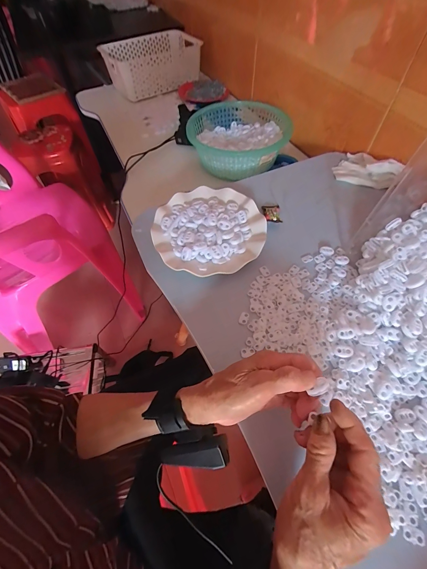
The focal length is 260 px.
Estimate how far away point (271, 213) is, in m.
0.458
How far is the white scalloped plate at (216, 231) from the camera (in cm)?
43.2
